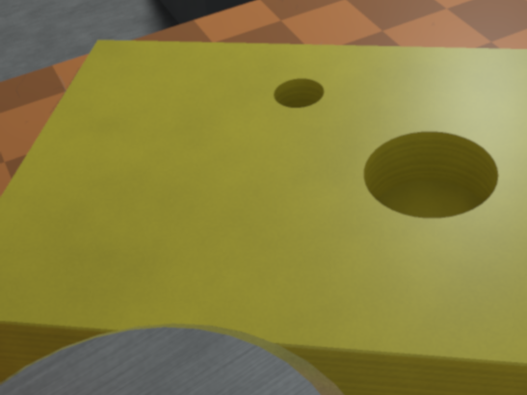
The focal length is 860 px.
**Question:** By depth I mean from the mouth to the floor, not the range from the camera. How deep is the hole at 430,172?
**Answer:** About 19 millimeters.

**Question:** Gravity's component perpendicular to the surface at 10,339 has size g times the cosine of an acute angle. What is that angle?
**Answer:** About 90 degrees.

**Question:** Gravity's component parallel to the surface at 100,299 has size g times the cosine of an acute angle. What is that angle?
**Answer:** About 90 degrees.

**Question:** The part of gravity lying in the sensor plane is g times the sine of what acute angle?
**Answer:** About 48 degrees.

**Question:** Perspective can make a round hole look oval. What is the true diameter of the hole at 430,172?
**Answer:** About 38 millimeters.

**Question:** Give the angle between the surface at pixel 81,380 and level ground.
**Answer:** About 0 degrees.

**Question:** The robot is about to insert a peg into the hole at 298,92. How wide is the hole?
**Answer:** About 16 millimeters.

